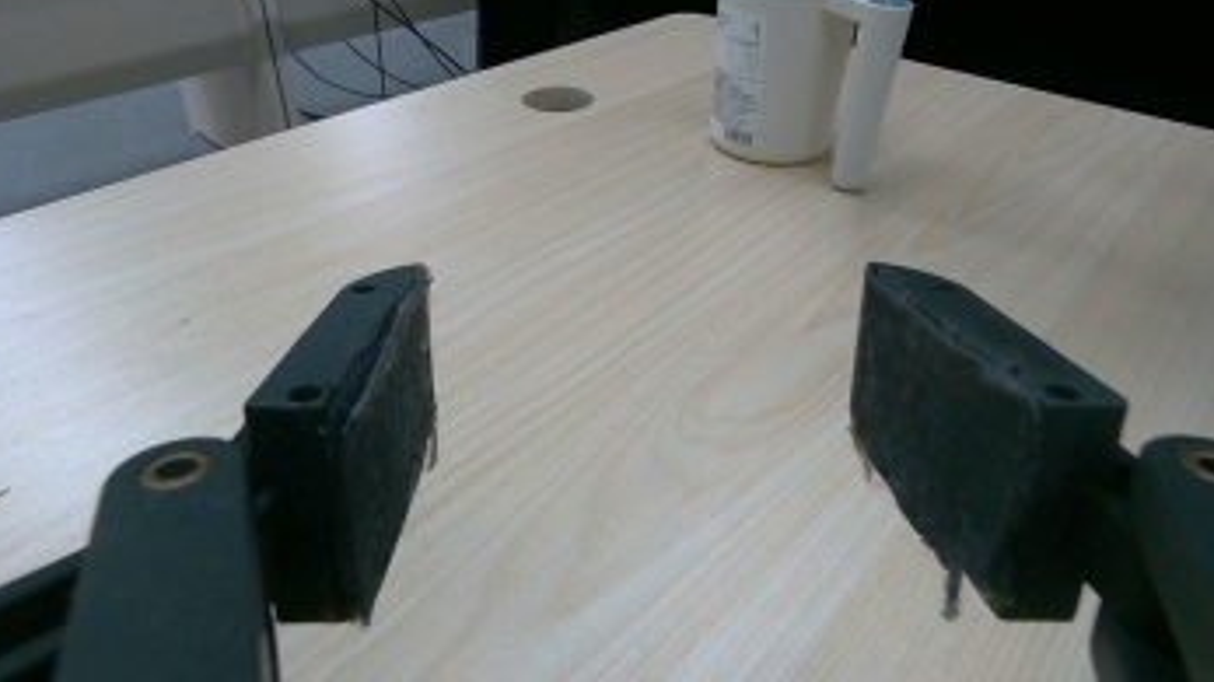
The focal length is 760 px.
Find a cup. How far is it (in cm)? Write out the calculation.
Position in the image: (813, 29)
Endpoints: (720, 44), (888, 90)
Apparent size = √((888 - 720)² + (90 - 44)²) = 174 px
True size ≈ 9.0 cm
Depth = focal length × true size / apparent size = 760 × 9.0 / 174 = 39.3 cm
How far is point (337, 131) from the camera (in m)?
0.469
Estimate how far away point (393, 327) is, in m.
0.086
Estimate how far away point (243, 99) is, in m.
1.666
